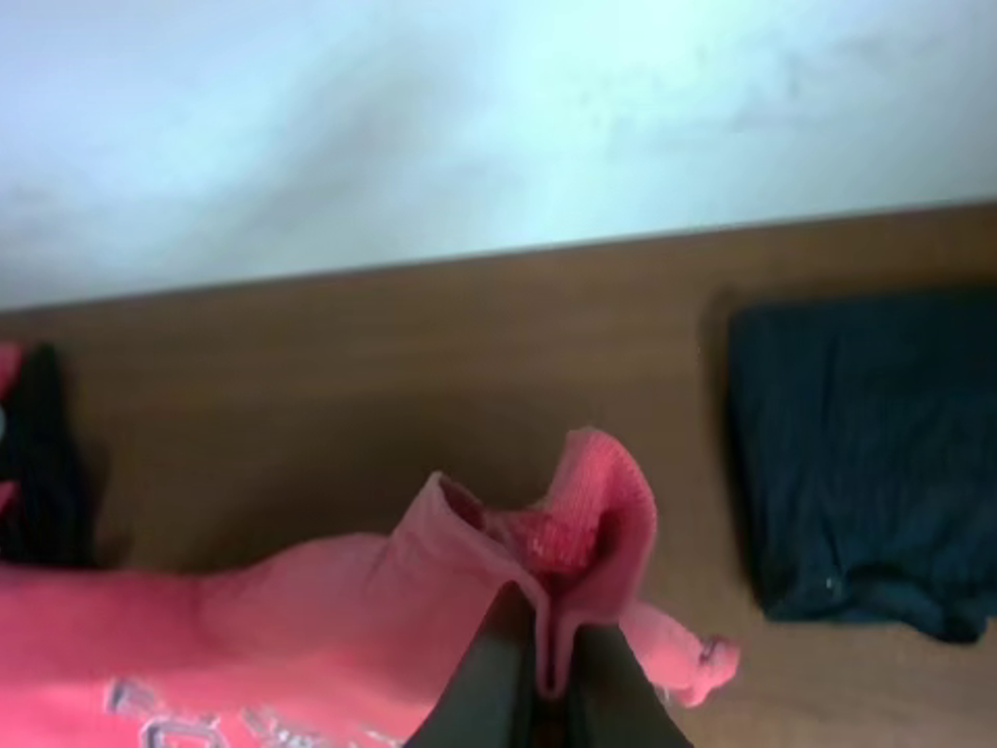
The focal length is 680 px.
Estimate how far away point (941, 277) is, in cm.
58.8
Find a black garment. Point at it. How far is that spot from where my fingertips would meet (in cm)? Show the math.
Where the fingertips would meet: at (545, 620), depth ≈ 9.5 cm
Black garment: at (971, 468), depth ≈ 46.7 cm
Forward = object depth - fingertip depth = 46.7 - 9.5 = 37.2 cm
Right of the fingertips ≈ 29.7 cm
Down from the fingertips ≈ 3.2 cm
Distance = √(forward² + right² + down²) = √(37.2² + 29.7² + 3.2²) = 47.7 cm
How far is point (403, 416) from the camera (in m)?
0.641
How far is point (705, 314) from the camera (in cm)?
62.2
